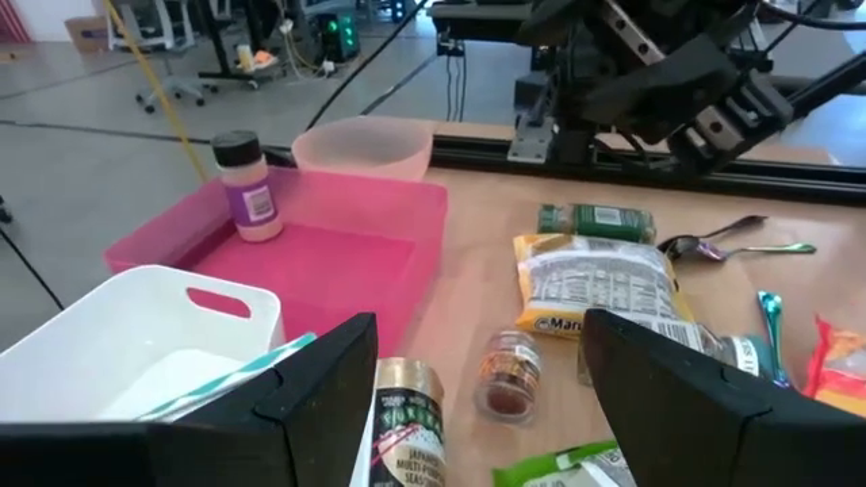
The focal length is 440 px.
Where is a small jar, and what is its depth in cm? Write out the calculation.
Position in the image: (241, 164)
Edge pixels: (232, 131), (263, 240)
Span in the image = √((263 − 232)² + (240 − 131)²) = 113 px
Actual span ≈ 11.6 cm
Depth = focal length × actual span / span in the image = 440 × 11.6 / 113 = 45.2 cm
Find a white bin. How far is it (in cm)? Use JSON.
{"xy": [137, 345], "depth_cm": 32.4}
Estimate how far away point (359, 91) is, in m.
3.728
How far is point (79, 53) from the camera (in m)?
4.919
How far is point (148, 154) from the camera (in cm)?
279.9
